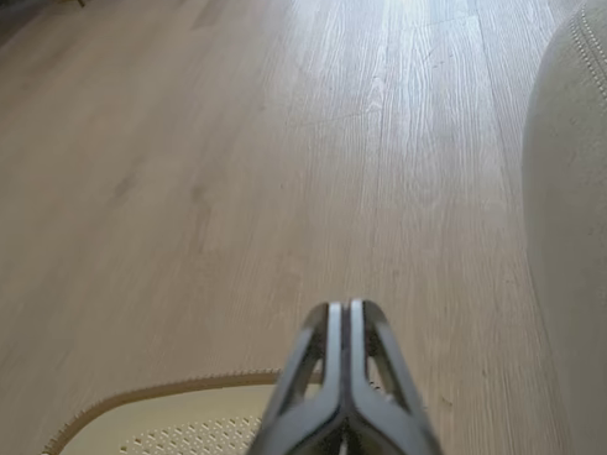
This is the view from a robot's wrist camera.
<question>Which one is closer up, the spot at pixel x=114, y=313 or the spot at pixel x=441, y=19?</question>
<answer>the spot at pixel x=114, y=313</answer>
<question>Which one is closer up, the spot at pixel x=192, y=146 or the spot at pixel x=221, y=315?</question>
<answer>the spot at pixel x=221, y=315</answer>
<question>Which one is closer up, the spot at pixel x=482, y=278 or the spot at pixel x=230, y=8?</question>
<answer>the spot at pixel x=482, y=278</answer>
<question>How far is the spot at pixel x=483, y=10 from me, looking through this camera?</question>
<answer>121.9 centimeters</answer>
